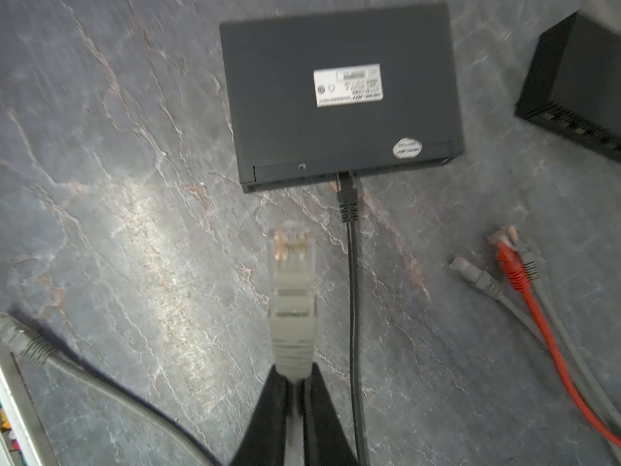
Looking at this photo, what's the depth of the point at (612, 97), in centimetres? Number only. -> 20.7
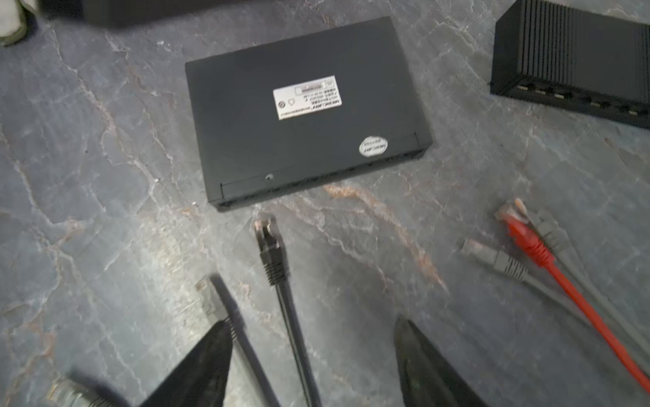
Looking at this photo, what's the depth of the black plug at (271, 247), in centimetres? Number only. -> 17.8
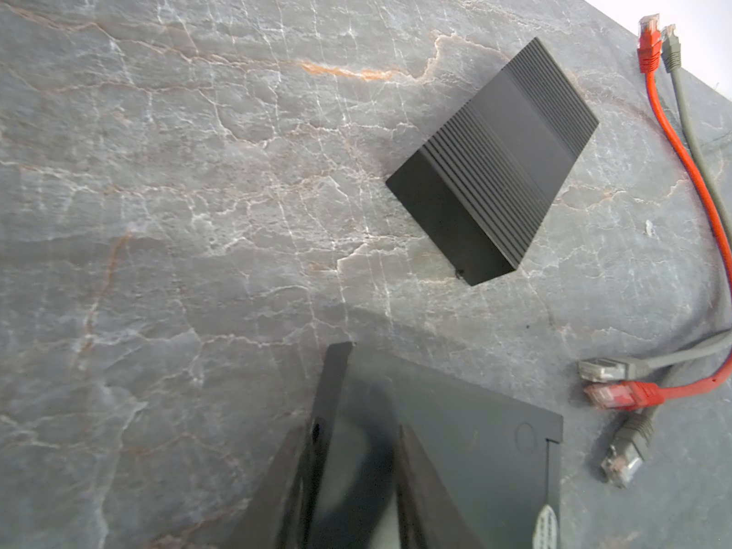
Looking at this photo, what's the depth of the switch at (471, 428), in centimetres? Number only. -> 11.0
